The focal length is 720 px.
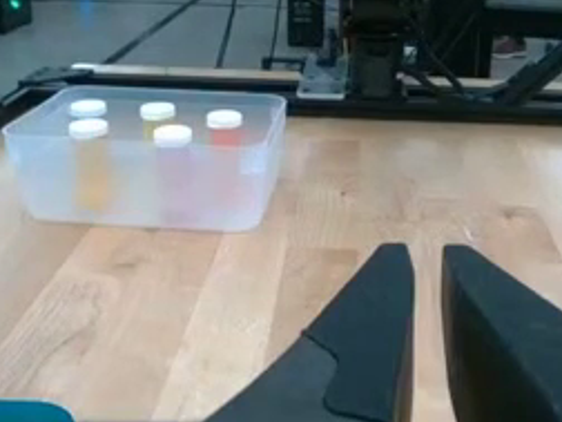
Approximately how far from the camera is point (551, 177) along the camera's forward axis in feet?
1.97

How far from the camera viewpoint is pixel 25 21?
14.734ft

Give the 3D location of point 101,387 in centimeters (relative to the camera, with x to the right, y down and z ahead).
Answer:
(-8.6, 8.5, 37.0)

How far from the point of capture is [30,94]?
764mm

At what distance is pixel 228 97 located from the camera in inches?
23.66

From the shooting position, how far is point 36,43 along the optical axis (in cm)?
407.1

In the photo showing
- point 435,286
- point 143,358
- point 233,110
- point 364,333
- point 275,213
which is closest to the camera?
point 364,333

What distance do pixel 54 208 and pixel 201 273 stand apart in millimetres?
131

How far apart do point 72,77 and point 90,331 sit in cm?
47.7

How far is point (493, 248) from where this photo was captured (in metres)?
0.49

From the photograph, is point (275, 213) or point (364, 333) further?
point (275, 213)

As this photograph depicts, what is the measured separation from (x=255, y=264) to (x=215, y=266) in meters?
0.03

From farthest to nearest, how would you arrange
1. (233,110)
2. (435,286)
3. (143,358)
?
(233,110) > (435,286) > (143,358)

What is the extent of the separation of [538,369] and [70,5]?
518.8 centimetres

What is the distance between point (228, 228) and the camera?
1.698 feet

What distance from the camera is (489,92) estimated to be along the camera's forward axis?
74.5cm

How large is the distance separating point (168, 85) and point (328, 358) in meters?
0.76

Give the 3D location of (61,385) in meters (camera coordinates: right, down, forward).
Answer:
(-0.105, 0.084, 0.373)

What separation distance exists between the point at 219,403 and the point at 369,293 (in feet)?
0.94

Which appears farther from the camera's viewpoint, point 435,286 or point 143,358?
point 435,286

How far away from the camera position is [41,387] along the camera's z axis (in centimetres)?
37.2

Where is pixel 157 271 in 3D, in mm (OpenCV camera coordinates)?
(-76, 37, 473)
